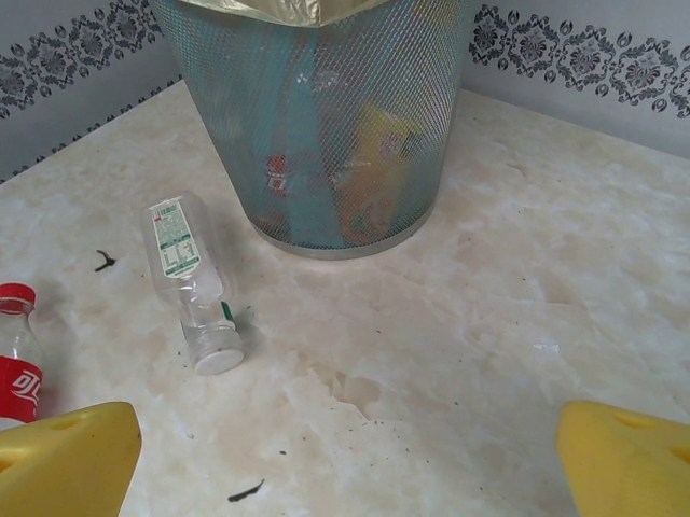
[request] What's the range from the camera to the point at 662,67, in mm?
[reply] Approximately 434 millimeters.
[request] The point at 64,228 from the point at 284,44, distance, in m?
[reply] I get 0.370 meters.
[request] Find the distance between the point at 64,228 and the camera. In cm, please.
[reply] Roughly 46.4 centimeters from the viewpoint.
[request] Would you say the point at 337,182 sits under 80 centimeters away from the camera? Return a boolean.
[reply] True
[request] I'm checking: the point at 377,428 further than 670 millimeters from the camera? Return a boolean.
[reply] False
